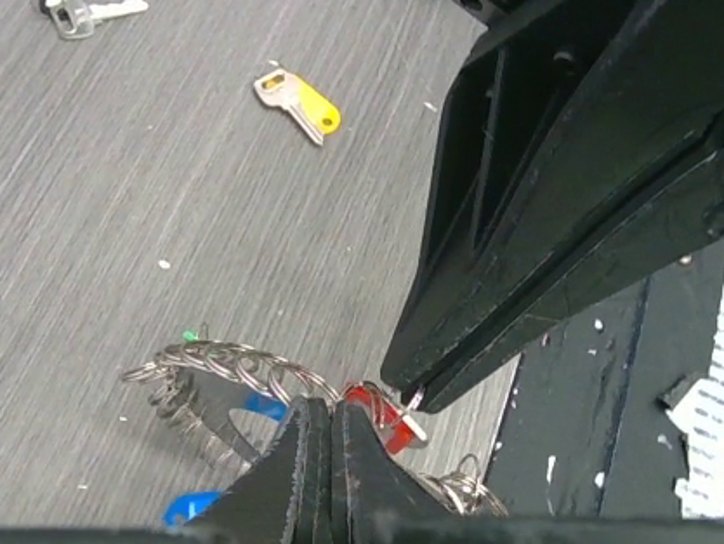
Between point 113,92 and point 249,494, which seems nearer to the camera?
point 249,494

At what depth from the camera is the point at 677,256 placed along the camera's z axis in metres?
0.128

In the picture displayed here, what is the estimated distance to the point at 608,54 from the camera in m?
0.110

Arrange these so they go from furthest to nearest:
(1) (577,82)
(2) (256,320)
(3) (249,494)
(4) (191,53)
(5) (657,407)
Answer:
(4) (191,53), (5) (657,407), (2) (256,320), (1) (577,82), (3) (249,494)

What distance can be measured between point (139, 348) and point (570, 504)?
0.226 m

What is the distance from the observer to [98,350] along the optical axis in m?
0.319

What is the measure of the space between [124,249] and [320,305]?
0.103 metres

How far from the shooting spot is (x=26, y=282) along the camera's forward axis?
12.80 inches

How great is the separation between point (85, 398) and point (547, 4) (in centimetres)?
26.2

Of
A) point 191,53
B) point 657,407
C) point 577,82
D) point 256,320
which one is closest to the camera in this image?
point 577,82

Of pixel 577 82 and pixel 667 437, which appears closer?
pixel 577 82

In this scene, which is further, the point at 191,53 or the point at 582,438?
the point at 191,53

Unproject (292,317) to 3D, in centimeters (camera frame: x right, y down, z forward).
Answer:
(-3.5, 2.3, 34.5)

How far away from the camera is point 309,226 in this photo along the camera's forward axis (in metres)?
0.368

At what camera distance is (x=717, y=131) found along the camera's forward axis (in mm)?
112

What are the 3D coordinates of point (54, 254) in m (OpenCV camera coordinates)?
(-0.152, -0.009, 0.333)

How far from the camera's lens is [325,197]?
0.378 m

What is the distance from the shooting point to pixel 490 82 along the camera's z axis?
0.165 meters

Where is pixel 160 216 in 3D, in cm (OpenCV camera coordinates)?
(-10.4, -2.8, 35.3)

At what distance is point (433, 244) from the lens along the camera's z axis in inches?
6.64

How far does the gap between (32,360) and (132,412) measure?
53mm

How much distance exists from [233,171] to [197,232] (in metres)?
0.042

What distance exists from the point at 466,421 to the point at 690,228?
9.17 inches
